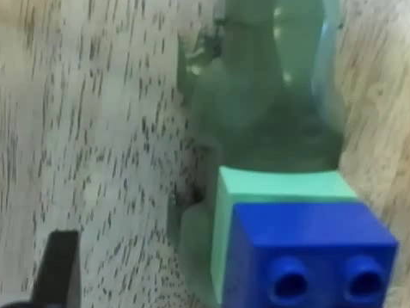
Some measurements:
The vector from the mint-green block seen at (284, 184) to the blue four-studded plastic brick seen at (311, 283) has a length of 0.034 meters.
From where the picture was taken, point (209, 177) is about 0.186 meters away.
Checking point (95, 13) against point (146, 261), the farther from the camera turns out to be point (146, 261).
